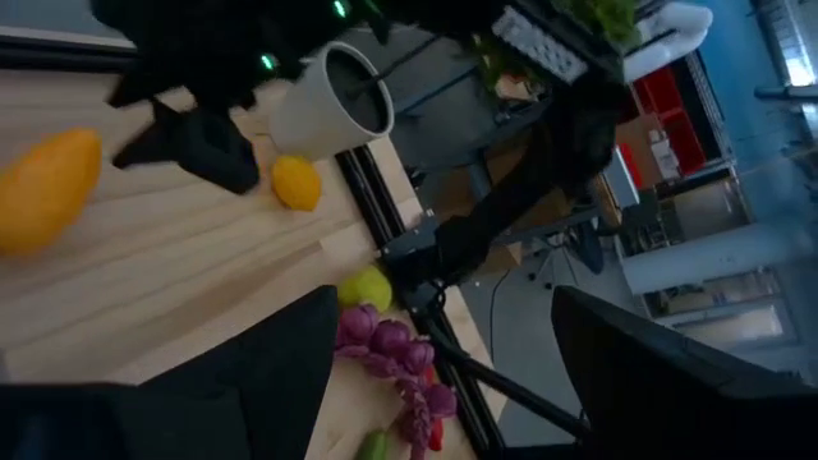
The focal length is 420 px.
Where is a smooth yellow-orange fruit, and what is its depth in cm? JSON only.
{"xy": [49, 178], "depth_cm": 30.5}
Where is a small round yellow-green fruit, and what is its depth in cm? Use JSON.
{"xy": [364, 288], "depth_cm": 54.3}
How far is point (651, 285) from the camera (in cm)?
551.8
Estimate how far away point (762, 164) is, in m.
4.43
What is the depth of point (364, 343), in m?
0.52
